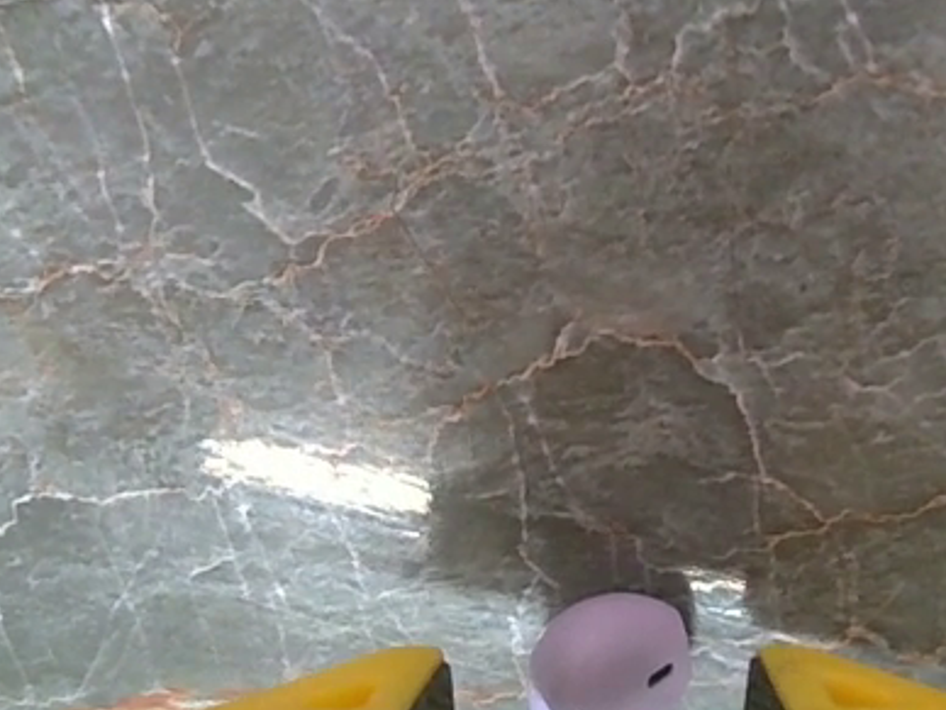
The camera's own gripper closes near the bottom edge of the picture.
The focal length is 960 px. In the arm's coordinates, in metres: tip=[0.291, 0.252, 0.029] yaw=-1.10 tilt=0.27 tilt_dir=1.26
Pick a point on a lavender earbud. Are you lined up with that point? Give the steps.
Lavender earbud: at (610, 659)
Going straight down, the gripper lands at: (604, 668)
Error right in the image ≈ 0.000 m
Error up in the image ≈ 0.001 m
Image right, in the arm's axes = (cos(yaw), sin(yaw)) = (cos(-1.10), sin(-1.10)) = (0.454, -0.891)
Image up, in the arm's axes = (-sin(yaw), cos(yaw)) = (0.891, 0.454)
Move = error right × image right + error up × image up = 0.000 × (0.454, -0.891) + 0.001 × (0.891, 0.454) = (0.001, 0.000) m
Goal = tip + move = (0.291, 0.252) + (0.001, 0.000) = (0.292, 0.252) m
Length of the move = √(0.001² + 0.000²) = 0.001 m
Lined up (within 0.02 m)? 0.001 < 0.02, so yes
